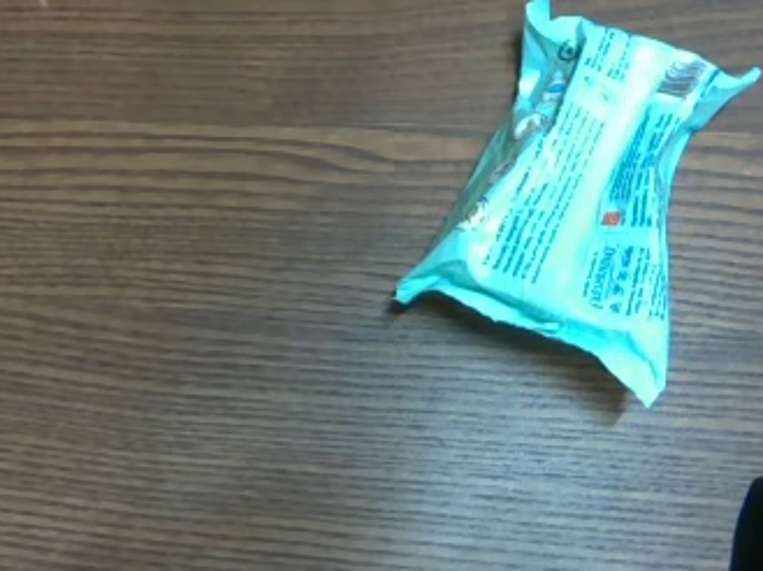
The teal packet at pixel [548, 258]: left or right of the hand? right
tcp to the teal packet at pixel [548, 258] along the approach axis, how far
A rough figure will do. 13 cm
